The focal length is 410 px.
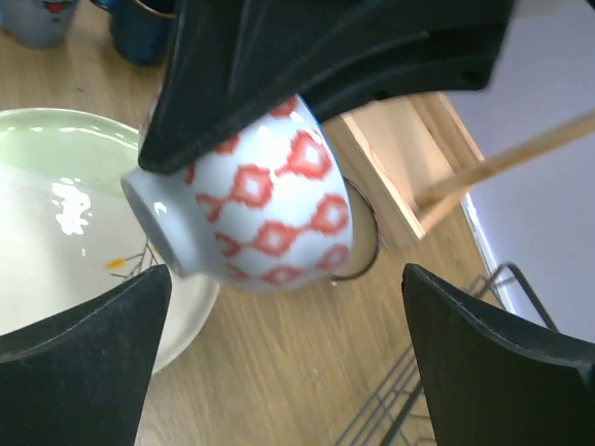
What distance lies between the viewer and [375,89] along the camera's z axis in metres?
0.15

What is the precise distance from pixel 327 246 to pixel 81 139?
0.25 meters

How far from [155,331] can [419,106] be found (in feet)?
1.95

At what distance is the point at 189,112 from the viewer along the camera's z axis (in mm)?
128

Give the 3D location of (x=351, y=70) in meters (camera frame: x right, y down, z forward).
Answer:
(0.019, -0.054, 0.141)

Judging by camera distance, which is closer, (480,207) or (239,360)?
(239,360)

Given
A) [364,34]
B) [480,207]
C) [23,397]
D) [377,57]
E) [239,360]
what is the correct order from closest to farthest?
[23,397]
[364,34]
[377,57]
[239,360]
[480,207]

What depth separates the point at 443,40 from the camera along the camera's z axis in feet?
0.45

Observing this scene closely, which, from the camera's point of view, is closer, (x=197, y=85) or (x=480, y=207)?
(x=197, y=85)

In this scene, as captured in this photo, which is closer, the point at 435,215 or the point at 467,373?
the point at 467,373

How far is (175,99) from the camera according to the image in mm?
130

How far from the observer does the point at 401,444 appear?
0.43 m

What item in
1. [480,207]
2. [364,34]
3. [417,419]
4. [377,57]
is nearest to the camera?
[364,34]

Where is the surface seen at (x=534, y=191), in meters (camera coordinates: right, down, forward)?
(0.346, -0.046, 0.582)

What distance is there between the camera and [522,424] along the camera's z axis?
0.07 meters

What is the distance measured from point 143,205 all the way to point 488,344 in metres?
0.12

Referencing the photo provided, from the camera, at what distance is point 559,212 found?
1.838 feet

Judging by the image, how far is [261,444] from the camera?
350mm

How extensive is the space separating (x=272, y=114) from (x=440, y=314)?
8.1 cm

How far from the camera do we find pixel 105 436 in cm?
10.0

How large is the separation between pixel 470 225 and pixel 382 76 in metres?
0.55

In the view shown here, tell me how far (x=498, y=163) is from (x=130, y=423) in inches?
18.34

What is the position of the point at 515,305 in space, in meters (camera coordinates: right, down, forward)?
(0.340, 0.130, 0.624)
